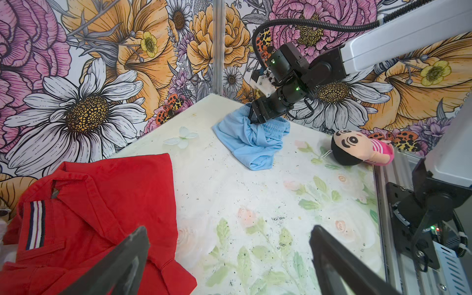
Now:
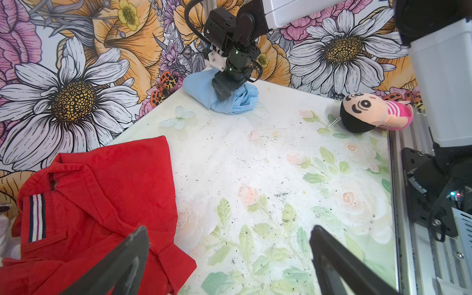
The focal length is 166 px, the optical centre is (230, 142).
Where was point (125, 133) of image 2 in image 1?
[128, 148]
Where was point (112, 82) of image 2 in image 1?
[125, 100]
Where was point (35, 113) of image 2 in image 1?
[50, 121]
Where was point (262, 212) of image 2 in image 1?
[260, 235]
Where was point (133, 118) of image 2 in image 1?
[137, 134]
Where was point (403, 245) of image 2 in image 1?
[392, 275]
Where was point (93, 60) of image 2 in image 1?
[112, 79]
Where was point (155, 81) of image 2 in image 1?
[163, 102]
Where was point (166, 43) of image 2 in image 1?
[177, 70]
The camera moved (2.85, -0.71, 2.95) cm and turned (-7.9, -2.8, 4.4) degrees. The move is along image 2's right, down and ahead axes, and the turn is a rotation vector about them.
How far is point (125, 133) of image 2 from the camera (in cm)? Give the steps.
Same point in image 1: (128, 148)
Lens distortion: small
Without the rotation = (128, 148) rotated by (7.9, 2.8, -4.4) degrees = (139, 133)
Shift in x = 139 - 125 = 14 px
Pixels from centre = 139 - 230 = -91 px
Depth = (focal length * move right - pixels from centre * move ahead) / shift = (166 * 2.85 - (-91) * 2.95) / 14 = (473.1 - (-268.45)) / 14 = 741.55 / 14 = 53.0 cm
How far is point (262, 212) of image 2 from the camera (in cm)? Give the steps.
Same point in image 1: (260, 235)
Lens distortion: small, but non-square pixels can throw off triangulation
Estimated depth: about 35.3 cm
